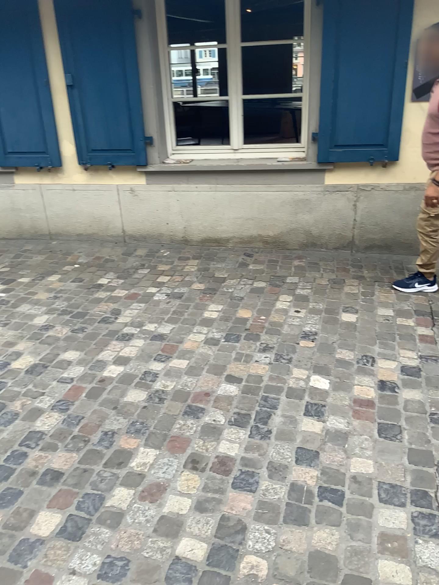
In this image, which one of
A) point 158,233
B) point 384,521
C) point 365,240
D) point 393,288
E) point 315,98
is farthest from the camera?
point 158,233

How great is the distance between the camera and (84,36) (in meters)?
3.57

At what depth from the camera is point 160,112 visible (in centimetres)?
381

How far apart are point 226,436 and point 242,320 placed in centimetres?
99

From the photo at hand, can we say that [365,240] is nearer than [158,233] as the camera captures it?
Yes

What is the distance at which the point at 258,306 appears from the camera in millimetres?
3053

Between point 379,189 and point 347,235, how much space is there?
0.42 meters

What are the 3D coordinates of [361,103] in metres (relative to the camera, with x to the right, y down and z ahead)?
(1.00, -1.28, 3.40)

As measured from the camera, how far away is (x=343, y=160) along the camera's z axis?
3.59m

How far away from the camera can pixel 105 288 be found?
3.39 metres

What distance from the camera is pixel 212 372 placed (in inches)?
96.0

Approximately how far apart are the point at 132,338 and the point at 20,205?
2.26m

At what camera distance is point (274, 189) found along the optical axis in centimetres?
379

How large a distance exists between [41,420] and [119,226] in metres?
2.30

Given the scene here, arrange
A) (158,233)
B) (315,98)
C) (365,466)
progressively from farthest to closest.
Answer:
1. (158,233)
2. (315,98)
3. (365,466)

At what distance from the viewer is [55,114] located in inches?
150

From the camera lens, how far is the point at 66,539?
5.25 feet

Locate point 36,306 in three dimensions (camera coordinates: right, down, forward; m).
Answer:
(-1.19, 0.13, 3.18)

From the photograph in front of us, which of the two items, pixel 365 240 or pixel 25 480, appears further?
pixel 365 240

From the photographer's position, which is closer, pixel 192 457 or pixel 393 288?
pixel 192 457

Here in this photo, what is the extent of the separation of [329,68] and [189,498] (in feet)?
9.55

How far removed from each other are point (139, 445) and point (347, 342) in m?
1.26

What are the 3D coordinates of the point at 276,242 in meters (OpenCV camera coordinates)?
(0.47, -0.36, 3.96)
